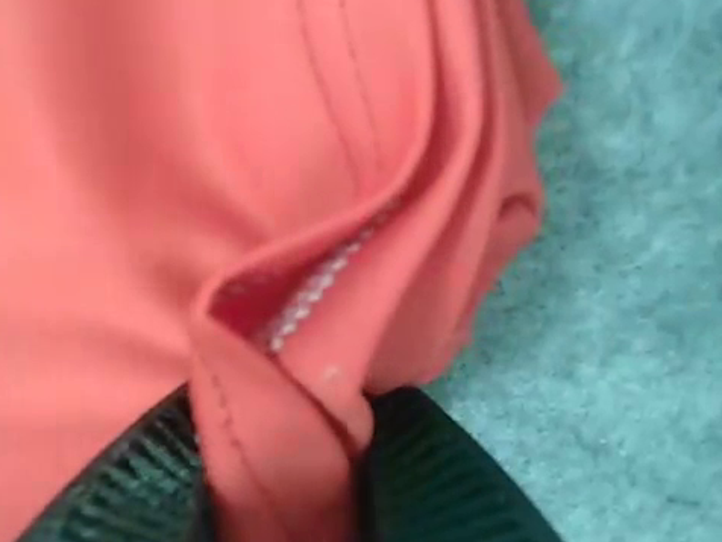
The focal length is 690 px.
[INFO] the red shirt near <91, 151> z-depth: 10 centimeters
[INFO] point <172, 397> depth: 11 centimeters
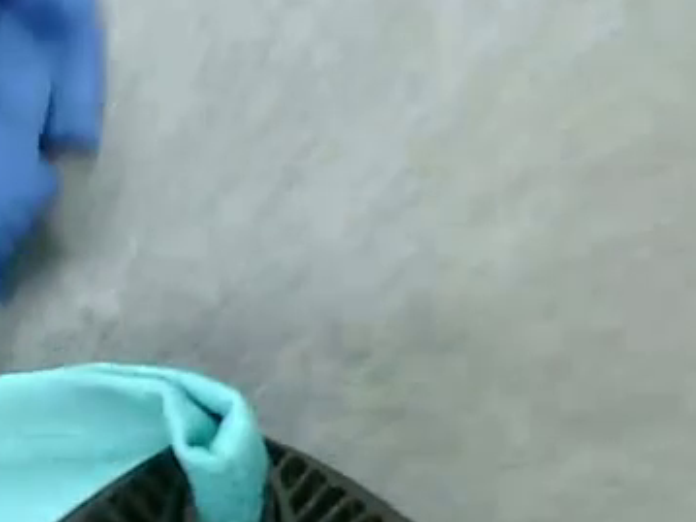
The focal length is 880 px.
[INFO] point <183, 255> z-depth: 27 centimeters
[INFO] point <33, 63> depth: 23 centimeters
